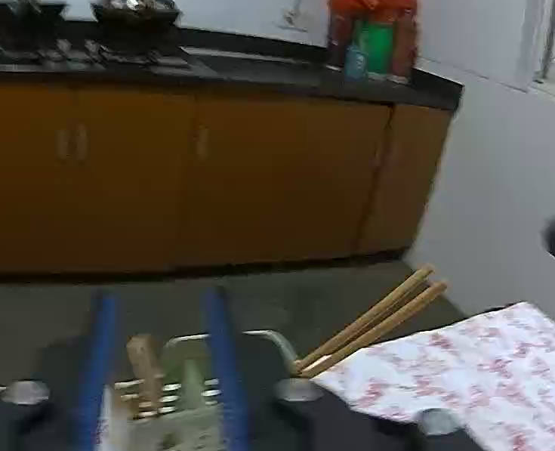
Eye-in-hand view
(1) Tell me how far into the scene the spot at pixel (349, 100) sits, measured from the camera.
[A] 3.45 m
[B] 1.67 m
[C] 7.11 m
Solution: B
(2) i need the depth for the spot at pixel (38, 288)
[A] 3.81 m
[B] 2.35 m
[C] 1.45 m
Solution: C
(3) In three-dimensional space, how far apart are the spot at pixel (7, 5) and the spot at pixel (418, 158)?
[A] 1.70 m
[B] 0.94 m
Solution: A
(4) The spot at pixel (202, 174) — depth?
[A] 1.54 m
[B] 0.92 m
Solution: A
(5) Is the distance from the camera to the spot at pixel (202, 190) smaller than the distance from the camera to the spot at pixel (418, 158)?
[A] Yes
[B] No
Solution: A
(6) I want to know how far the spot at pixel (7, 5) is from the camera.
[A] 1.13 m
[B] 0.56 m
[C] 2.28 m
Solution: A
